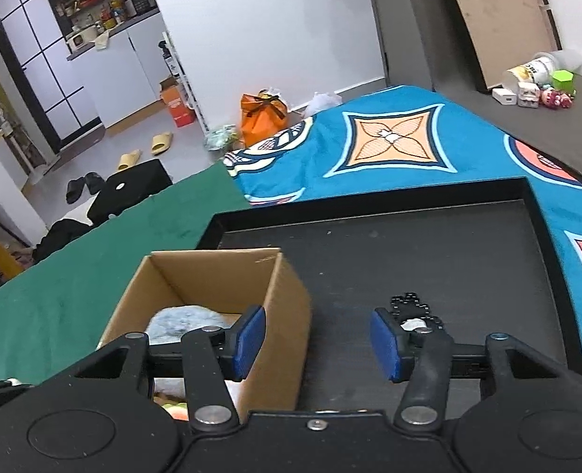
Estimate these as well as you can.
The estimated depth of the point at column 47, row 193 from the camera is 2.2 m.
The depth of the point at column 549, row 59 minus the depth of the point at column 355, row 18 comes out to -0.8 m.
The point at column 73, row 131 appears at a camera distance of 2.7 m.
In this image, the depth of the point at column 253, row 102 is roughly 1.3 m.
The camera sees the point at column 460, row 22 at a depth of 0.6 m.
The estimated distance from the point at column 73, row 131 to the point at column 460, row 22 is 3.2 m.
